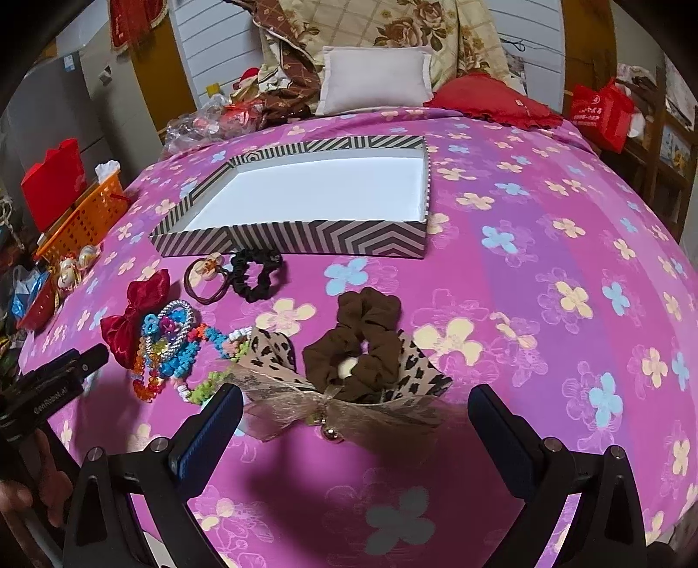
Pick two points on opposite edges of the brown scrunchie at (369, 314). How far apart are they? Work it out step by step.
Physical size ~ 4.6 cm
Opposite edges: (320, 339), (400, 349)
Size in the image = sqrt((400 - 320)**2 + (349 - 339)**2) = 81 px
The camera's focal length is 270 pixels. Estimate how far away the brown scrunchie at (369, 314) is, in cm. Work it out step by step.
Depth = focal length * physical size / size in the image = 270 * 4.6 / 81 = 15.3 cm
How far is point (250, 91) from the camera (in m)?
0.77
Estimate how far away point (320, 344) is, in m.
0.15
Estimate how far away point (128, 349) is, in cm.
18.9
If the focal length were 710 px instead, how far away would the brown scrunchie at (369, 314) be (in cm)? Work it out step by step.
Depth = focal length * physical size / size in the image = 710 * 4.6 / 81 = 40.3 cm
